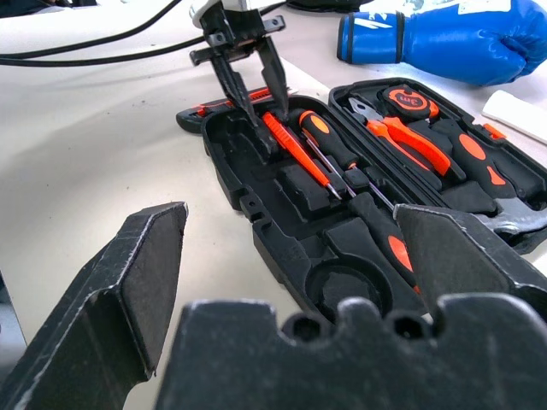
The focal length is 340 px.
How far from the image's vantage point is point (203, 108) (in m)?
0.316

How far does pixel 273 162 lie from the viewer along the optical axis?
0.949 ft

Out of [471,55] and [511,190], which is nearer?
[511,190]

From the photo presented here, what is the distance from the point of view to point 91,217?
0.237 m

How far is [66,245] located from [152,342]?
7.36 inches

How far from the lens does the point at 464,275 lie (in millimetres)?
70

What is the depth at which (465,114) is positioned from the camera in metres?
0.348

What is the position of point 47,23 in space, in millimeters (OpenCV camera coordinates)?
(-262, -215, 397)

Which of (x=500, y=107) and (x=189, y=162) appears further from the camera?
(x=500, y=107)

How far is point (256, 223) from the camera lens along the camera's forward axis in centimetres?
22.1

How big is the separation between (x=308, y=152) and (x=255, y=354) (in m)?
0.262

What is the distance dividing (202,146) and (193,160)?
0.060 ft

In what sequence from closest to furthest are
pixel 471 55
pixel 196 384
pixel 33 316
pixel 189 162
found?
pixel 196 384
pixel 33 316
pixel 189 162
pixel 471 55

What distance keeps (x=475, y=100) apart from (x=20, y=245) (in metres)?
0.491

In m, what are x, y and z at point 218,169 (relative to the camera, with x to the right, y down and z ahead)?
(-0.039, -0.027, 0.257)

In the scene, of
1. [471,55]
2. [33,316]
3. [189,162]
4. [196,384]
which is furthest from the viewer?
[471,55]

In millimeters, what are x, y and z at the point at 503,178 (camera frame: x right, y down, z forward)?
(203, -23, 292)

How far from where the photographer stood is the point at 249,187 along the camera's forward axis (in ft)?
0.814

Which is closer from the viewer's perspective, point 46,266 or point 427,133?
point 46,266

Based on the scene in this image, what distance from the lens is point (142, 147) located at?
0.289 metres

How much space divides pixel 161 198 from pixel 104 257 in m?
0.196

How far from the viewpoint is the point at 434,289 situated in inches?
3.24

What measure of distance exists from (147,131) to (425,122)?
269mm
